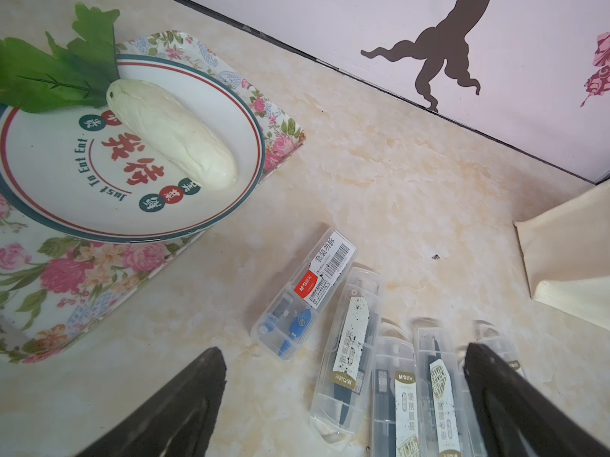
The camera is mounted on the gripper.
The planar move that aligns the end effector with the white vegetable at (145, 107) is 163mm to the left and 70mm up.
The forward offset of the floral tray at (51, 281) from the gripper's fingertips along the gripper's axis is 81mm.
Relative to where the gripper currently aims, the plate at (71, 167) lies 223mm to the left and 29mm up.
The Euclidean distance from the gripper fingertips to the canvas bag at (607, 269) is 369mm.
Ignoring sideways offset, the white vegetable is ahead of the fingertips along the gripper's axis by 165mm.
The forward distance from the fingertips along the gripper's pointing direction to the plate is 143mm.
With respect to the gripper tips, the lateral displacement of the floral tray is 207mm to the left.
